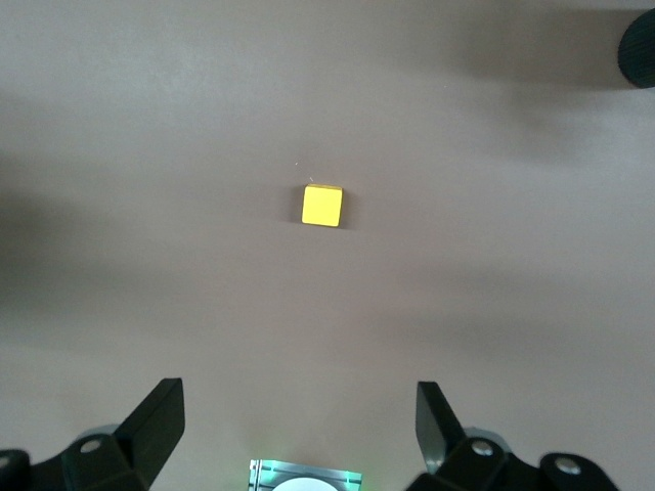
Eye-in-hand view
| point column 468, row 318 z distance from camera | 61.4 centimeters. |
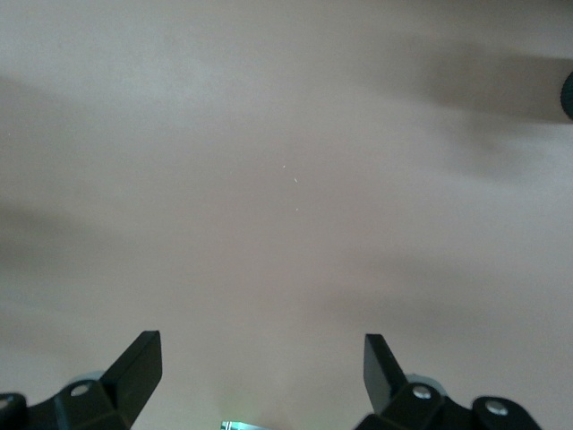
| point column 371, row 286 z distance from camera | 61.5 centimeters. |
